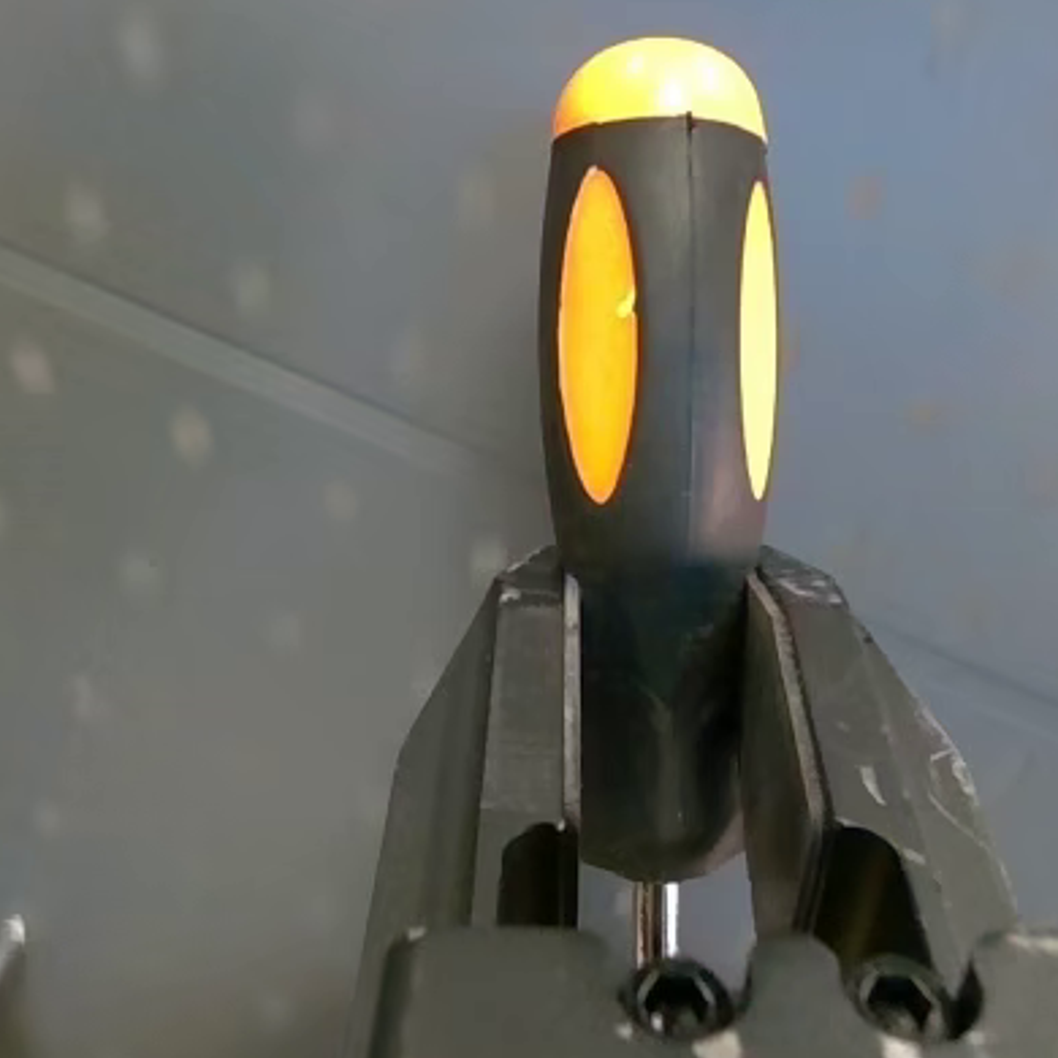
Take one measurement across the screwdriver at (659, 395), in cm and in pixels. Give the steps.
True size ≈ 9.0 cm
Endpoints: (659, 39), (659, 880)
Size in the image = 880 - 39 = 841 px
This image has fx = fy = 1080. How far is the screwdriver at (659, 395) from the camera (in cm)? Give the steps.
Distance from the camera = focal length × true size / size in the image = 1080 × 9.0 / 841 = 11.6 cm
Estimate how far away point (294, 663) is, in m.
0.177
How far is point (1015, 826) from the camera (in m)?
0.196
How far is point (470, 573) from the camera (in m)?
0.174
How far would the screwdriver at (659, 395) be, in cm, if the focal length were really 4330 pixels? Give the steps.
Distance from the camera = focal length × true size / size in the image = 4330 × 9.0 / 841 = 46.3 cm
